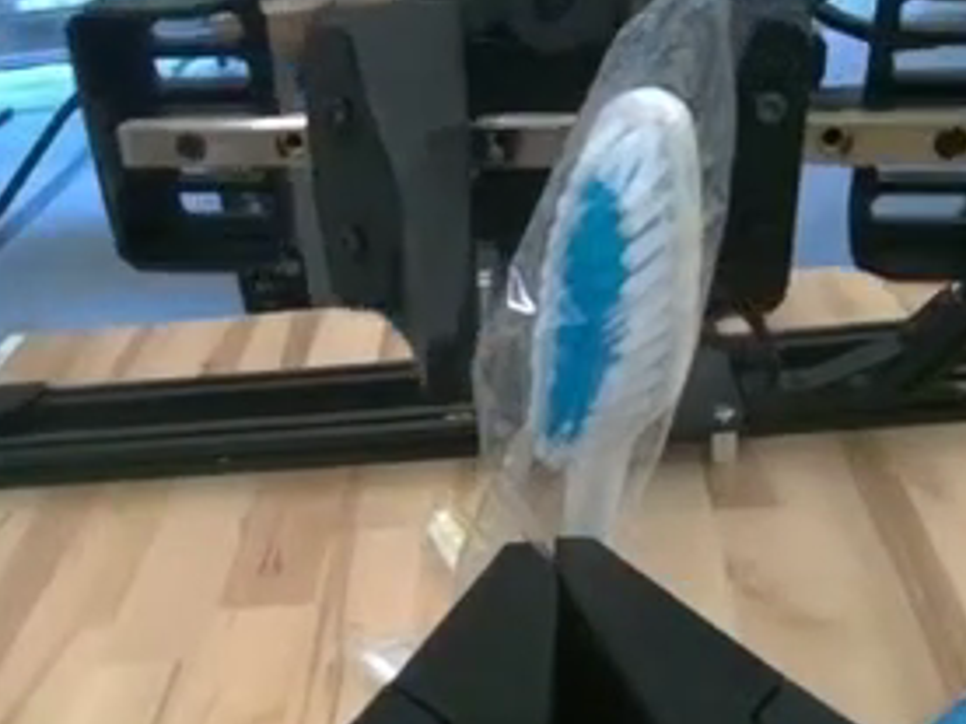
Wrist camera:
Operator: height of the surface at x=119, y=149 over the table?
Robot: Its height is 25.5 cm.
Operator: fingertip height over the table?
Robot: The tips are 24.9 cm up.
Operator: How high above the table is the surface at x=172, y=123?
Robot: It's 26.0 cm up.
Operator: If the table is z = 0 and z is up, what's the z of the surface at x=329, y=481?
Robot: Its height is 0.0 cm.
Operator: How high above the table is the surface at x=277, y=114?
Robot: It's 25.8 cm up.
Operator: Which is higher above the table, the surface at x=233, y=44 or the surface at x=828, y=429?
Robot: It's the surface at x=233, y=44.
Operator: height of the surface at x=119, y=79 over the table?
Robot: It's 26.8 cm up.
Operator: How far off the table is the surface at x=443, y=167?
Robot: It's 26.0 cm up.
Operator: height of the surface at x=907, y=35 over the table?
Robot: It's 26.2 cm up.
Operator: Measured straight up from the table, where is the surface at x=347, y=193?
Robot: Its height is 25.0 cm.
